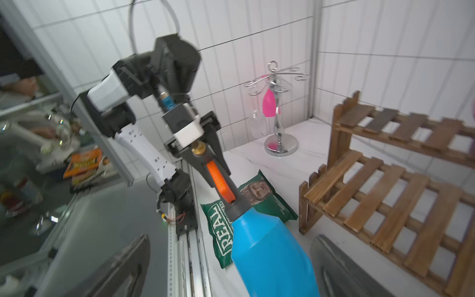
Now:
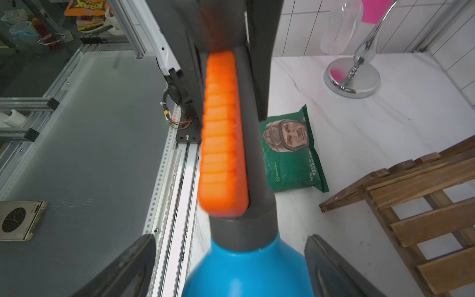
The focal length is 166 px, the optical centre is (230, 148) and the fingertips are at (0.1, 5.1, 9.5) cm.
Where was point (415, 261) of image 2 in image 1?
[342, 221]
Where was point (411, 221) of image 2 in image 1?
[331, 201]
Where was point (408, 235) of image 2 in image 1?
[332, 209]
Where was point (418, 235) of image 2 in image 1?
[337, 207]
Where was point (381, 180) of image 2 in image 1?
[309, 188]
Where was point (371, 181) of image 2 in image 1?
[303, 191]
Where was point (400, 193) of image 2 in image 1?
[320, 191]
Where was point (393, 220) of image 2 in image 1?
[323, 205]
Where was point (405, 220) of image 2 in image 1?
[328, 202]
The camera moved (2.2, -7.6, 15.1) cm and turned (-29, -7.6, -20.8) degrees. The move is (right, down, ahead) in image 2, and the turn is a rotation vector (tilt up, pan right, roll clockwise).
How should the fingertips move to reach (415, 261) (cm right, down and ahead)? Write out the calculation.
Match in image 1: (342, 221)
Lens distortion: small
With the camera's turn undone = (342, 221) rotated by (29, 7.6, 20.8) degrees = (340, 173)
Shift in y = 173 - 261 = -88 px
Pixels from centre = 173 - 148 = 25 px
Depth = (focal length * move down - pixels from centre * move ahead) / shift = (166 * (-7.6) - 25 * 15.1) / (-88) = (-1261.6 - 377.5) / (-88) = -1639.1 / (-88) = 18.6 cm
Right of the camera ~ 20.8 cm
Down from the camera ~ 11.8 cm
Offset = (right, down, depth) - fingertips = (20.8, 11.8, 18.6) - (0.1, 5.1, 9.5) = (20.7, 6.7, 9.1) cm
If I closed now, would that point be between the fingertips? no
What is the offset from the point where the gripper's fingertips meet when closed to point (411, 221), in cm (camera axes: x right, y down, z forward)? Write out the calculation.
Match in image 1: (331, 201)
Lens distortion: small
With the camera's turn undone = (331, 201) rotated by (29, 7.6, 20.8) degrees = (342, 154)
Shift in x = 342 - 411 = -69 px
Pixels from centre = 342 - 230 = 112 px
Depth = (focal length * move right - pixels from centre * move ahead) / shift = (166 * 2.2 - 112 * 15.1) / (-69) = (365.2 - 1691.2) / (-69) = -1326 / (-69) = 19.2 cm
Right of the camera ~ 21.0 cm
Down from the camera ~ 7.8 cm
Offset = (right, down, depth) - fingertips = (21.0, 7.8, 19.2) - (0.1, 5.1, 9.5) = (20.9, 2.7, 9.7) cm
If I closed now, would that point be between the fingertips? no
